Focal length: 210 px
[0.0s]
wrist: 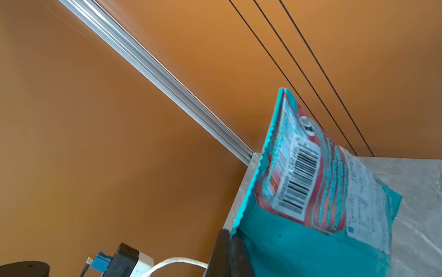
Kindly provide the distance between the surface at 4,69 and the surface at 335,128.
715 mm
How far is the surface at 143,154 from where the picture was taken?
599 mm
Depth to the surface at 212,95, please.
600 mm
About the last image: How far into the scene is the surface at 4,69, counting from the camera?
439 mm
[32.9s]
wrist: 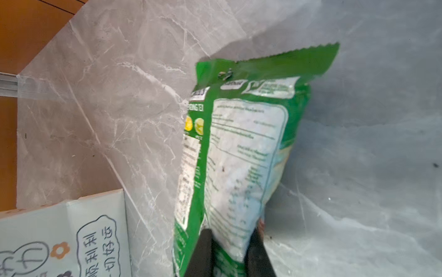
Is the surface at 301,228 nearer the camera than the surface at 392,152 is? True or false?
false
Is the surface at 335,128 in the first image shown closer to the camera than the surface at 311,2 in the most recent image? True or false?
false
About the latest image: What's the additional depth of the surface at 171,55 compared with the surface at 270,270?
148 mm
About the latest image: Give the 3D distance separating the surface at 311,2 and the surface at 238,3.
59 mm
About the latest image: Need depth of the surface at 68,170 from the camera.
353 mm
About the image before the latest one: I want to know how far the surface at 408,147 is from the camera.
406 mm
